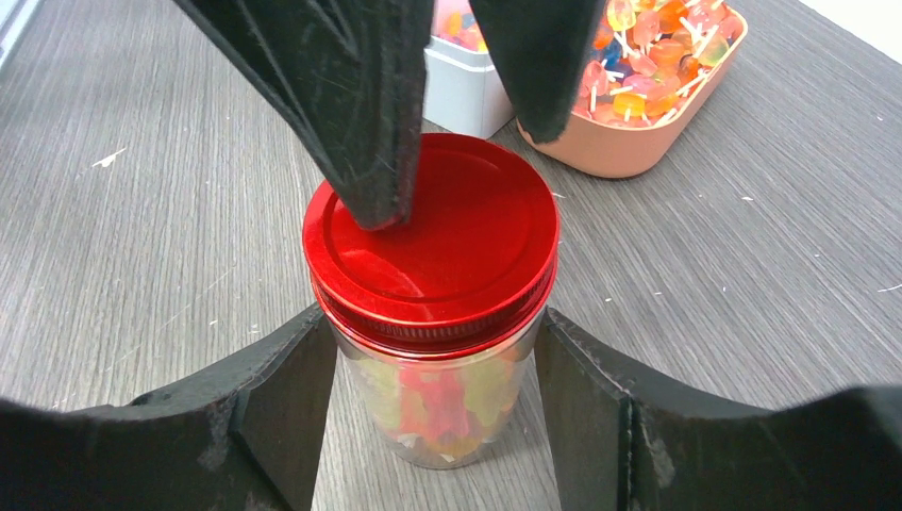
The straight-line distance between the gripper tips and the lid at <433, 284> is 5 centimeters.
